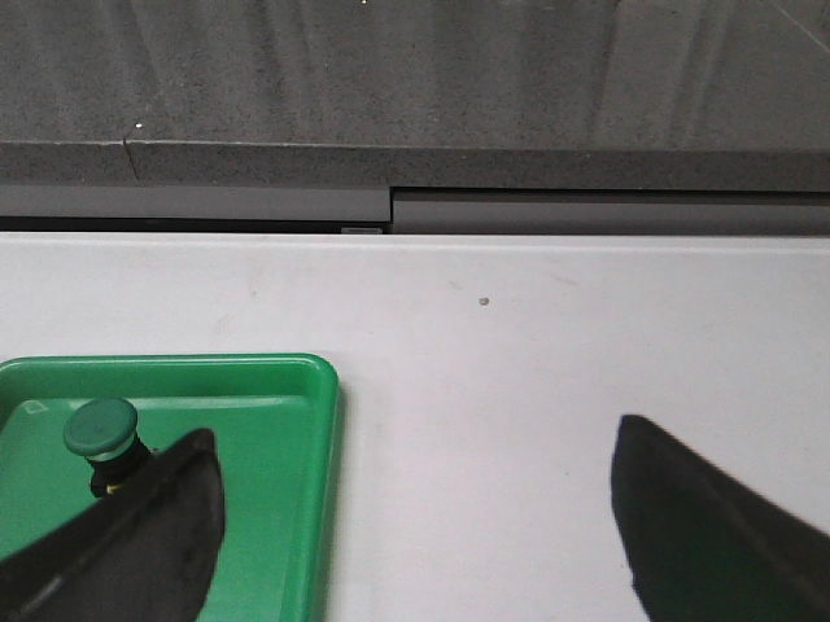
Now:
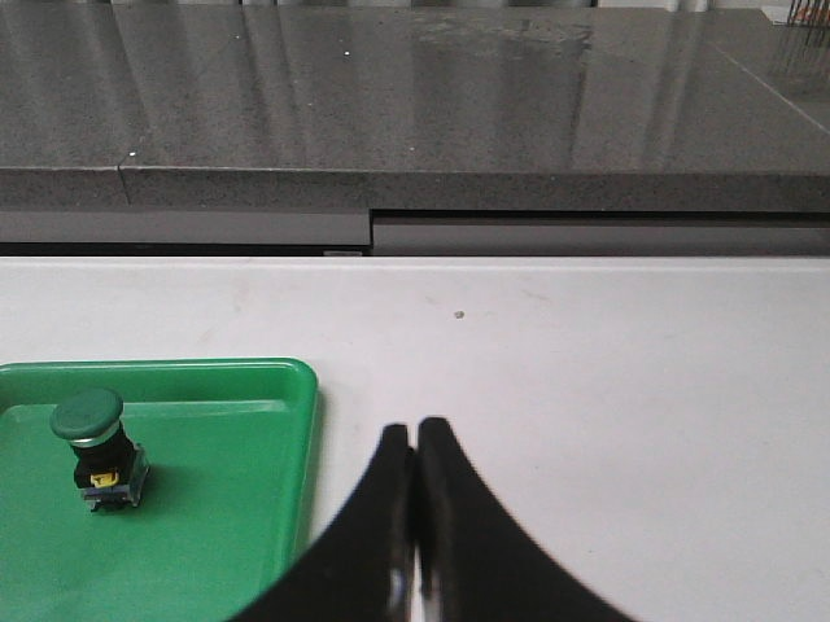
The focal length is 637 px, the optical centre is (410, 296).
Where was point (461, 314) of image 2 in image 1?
[486, 300]
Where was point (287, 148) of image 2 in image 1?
[302, 118]
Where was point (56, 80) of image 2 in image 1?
[56, 36]
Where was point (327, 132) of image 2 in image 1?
[345, 99]
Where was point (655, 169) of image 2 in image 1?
[699, 145]
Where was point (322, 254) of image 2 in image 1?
[339, 231]
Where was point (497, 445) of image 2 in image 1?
[524, 449]
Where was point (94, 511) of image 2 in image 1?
hidden
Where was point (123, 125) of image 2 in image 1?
[128, 90]
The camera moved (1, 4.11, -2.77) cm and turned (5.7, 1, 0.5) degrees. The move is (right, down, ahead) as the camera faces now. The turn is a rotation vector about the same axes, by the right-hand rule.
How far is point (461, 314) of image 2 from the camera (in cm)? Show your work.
In image 1: (486, 300)
Lens distortion: small
With the camera's turn undone = (486, 300) rotated by (-5.7, -1, -0.5) degrees = (475, 363)
Disparity in y = 363 - 314 = 49 px
Pixels from centre = 363 - 296 = 67 px
Depth = (focal length * move down - pixels from centre * move ahead) / disparity = (637 * 4.11 - 67 * (-2.77)) / 49 = (2618.07 - (-185.59)) / 49 = 2803.66 / 49 = 57.2 cm
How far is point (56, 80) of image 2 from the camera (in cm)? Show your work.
In image 1: (56, 36)
Lens distortion: small
With the camera's turn undone = (56, 36) rotated by (-5.7, -1, -0.5) degrees = (52, 108)
Disparity in y = 108 - 80 = 28 px
Pixels from centre = 108 - 296 = -188 px
Depth = (focal length * move down - pixels from centre * move ahead) / disparity = (637 * 4.11 - (-188) * (-2.77)) / 28 = (2618.07 - 520.76) / 28 = 2097.31 / 28 = 74.9 cm
